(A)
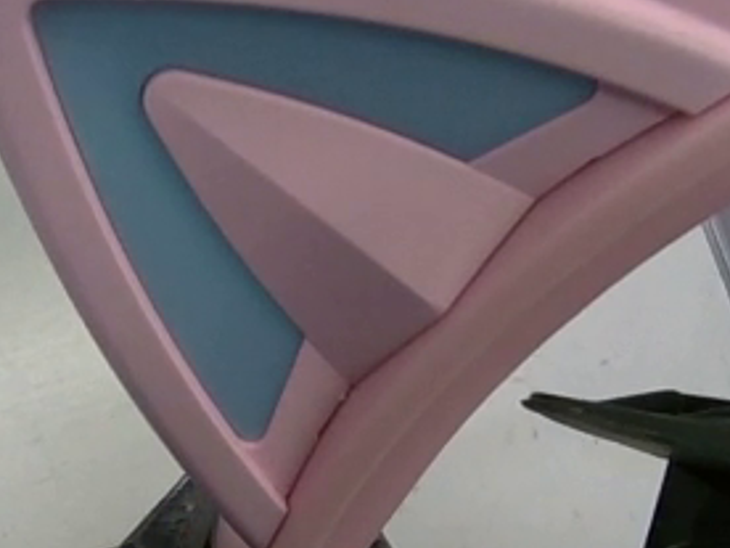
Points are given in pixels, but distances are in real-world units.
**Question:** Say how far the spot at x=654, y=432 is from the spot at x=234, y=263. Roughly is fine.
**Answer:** 24 cm

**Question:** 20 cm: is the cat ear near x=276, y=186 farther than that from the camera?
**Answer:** no

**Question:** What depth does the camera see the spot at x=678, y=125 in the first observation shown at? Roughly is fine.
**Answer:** 7 cm

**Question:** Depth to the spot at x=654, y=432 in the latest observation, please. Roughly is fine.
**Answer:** 30 cm

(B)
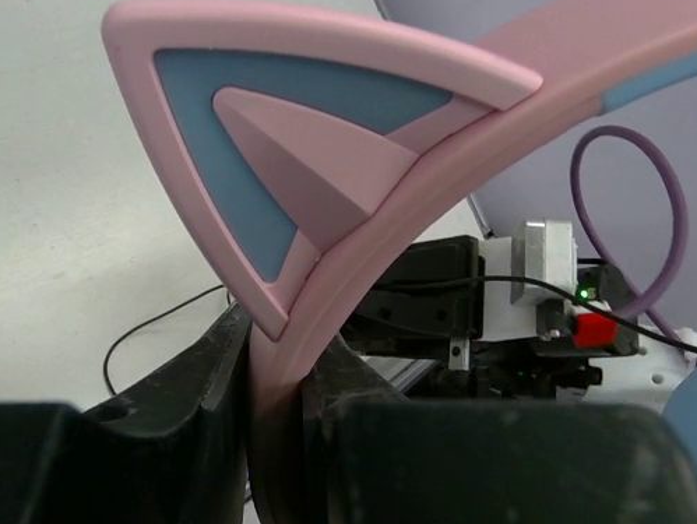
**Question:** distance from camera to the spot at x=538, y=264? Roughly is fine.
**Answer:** 29 cm

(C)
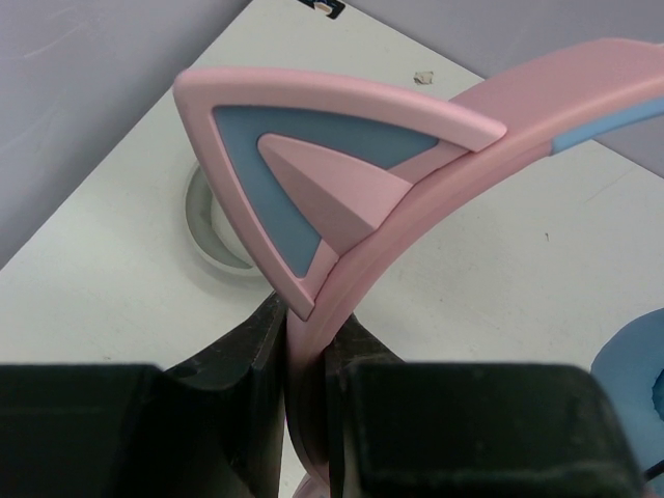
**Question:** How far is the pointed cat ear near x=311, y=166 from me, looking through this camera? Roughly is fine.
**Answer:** 7 cm

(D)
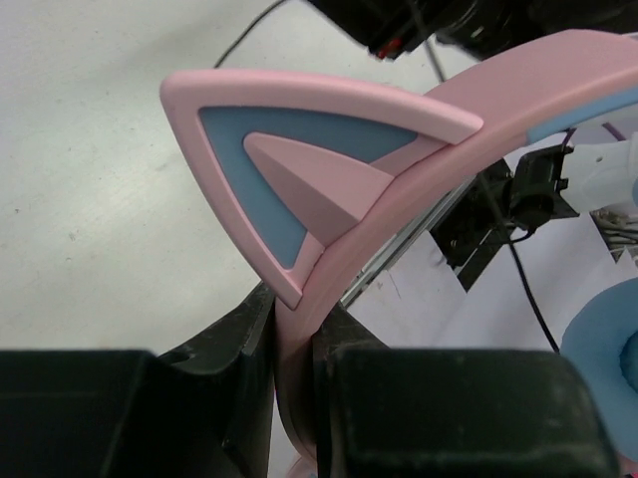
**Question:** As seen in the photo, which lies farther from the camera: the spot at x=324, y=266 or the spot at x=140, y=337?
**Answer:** the spot at x=140, y=337

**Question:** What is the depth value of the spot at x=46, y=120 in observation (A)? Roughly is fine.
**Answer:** 7 cm

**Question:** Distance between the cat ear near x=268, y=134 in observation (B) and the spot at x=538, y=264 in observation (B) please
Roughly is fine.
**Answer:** 24 cm

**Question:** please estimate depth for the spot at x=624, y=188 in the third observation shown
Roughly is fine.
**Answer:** 53 cm

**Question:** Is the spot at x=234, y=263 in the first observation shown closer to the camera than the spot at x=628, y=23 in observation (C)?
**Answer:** yes

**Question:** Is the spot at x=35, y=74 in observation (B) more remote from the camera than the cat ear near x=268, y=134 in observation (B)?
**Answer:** yes

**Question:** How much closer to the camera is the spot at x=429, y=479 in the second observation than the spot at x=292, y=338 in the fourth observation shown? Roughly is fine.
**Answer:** 6 cm

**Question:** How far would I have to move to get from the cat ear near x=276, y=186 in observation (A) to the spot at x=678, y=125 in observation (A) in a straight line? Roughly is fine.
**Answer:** 3 cm

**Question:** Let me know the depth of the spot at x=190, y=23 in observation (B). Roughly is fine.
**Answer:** 6 cm

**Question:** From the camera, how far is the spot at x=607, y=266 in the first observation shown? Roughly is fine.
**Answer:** 8 cm

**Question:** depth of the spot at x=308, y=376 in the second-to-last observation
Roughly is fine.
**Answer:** 9 cm

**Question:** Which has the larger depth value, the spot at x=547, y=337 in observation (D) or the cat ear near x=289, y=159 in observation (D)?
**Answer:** the spot at x=547, y=337 in observation (D)

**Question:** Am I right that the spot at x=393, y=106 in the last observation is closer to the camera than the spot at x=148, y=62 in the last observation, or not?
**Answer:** yes

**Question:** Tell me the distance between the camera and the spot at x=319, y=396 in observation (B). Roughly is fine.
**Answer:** 8 cm

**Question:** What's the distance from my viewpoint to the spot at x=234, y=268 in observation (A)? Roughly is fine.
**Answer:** 8 cm

